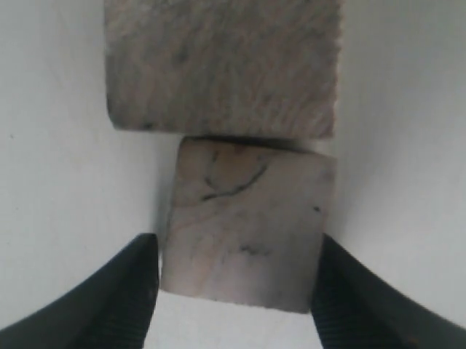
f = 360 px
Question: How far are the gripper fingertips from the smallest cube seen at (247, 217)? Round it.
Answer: I estimate 4 cm.

